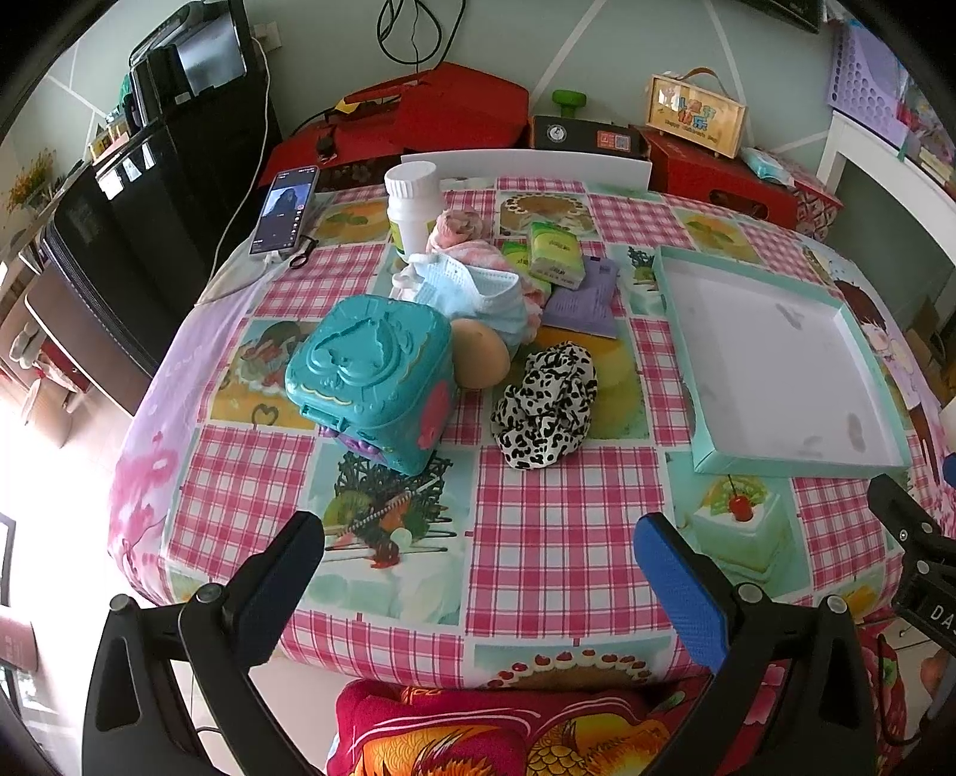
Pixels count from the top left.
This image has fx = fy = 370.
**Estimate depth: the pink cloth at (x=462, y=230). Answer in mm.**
Looks like 293 millimetres.

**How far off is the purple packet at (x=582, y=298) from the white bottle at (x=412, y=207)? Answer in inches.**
I get 6.8 inches.

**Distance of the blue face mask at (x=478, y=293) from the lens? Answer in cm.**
The depth is 20.0 centimetres.

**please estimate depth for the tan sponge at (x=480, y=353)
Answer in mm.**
Close to 225 millimetres.

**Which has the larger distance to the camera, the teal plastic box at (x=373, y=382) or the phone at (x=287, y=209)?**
The more distant is the phone.

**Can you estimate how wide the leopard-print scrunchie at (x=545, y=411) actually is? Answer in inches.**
2.4 inches, roughly.

